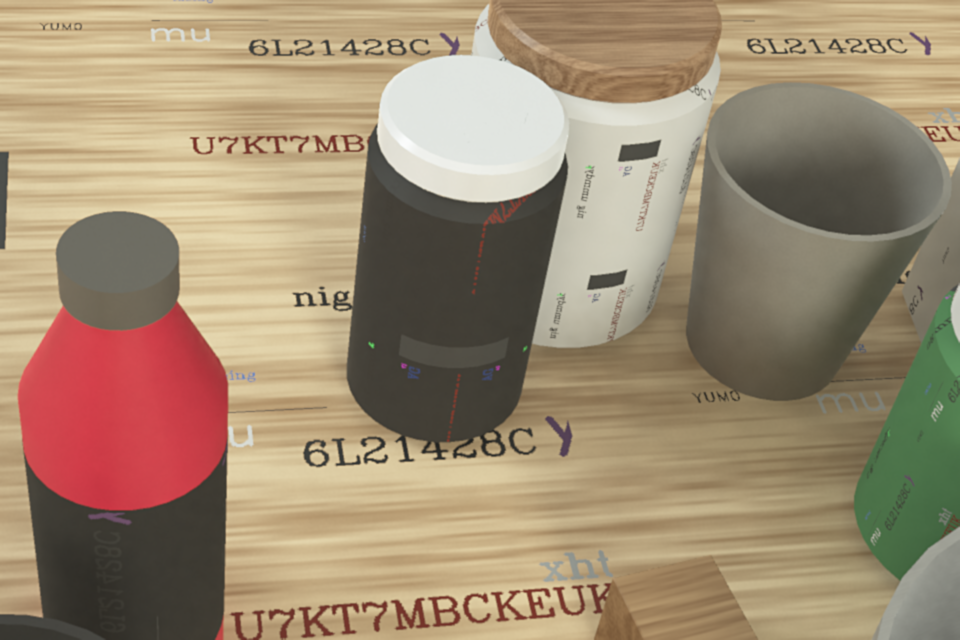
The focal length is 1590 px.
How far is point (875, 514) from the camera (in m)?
0.56
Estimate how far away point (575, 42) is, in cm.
54.1
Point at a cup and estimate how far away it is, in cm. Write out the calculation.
Location: (786, 273)
Edges: (697, 361), (870, 99)
Apparent size = sqrt((870 - 697)^2 + (361 - 99)^2) = 314 px
Physical size ≈ 12.0 cm
Depth = focal length * physical size / apparent size = 1590 * 12.0 / 314 = 60.8 cm
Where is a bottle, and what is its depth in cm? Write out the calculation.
Location: (126, 442)
Edges: (21, 425), (227, 425)
Apparent size = 227 - 21 = 206 px
Physical size ≈ 5.4 cm
Depth = focal length * physical size / apparent size = 1590 * 5.4 / 206 = 41.7 cm
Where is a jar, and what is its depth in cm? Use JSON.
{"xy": [616, 144], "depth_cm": 55.0}
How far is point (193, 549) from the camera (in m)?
0.45
